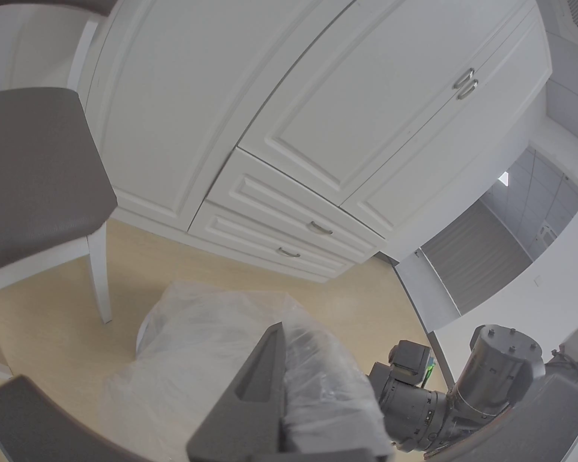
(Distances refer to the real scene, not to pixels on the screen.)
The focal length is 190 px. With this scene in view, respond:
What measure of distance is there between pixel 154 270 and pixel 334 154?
2.175 feet

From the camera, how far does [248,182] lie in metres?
0.52

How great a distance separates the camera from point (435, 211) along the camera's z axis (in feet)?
5.49

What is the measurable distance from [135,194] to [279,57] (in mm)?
540

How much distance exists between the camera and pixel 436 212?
169.0 centimetres

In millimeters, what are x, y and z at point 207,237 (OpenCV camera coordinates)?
(-293, 25, 666)

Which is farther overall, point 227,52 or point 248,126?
point 248,126

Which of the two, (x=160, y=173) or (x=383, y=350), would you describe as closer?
(x=160, y=173)

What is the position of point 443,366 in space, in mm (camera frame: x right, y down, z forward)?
(1556, 1367, 1379)

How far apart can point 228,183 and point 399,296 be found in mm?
2030

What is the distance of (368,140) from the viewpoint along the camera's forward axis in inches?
19.57

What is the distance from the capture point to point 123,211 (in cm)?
51.8

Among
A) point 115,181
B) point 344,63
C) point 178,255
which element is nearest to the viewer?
point 344,63

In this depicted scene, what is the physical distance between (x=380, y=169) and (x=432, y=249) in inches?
268.91

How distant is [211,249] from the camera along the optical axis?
2.383 feet

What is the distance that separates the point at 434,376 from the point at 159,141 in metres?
2.44

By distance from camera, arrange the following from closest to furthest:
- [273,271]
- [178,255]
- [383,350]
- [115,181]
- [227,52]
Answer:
[227,52], [115,181], [178,255], [273,271], [383,350]

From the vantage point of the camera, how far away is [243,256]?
78.7 centimetres

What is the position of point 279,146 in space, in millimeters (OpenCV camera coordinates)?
(-24, -218, 474)

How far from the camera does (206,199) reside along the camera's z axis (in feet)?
1.79

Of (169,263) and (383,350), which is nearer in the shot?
(169,263)

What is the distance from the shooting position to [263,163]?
0.49 meters

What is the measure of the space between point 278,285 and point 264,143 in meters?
0.62
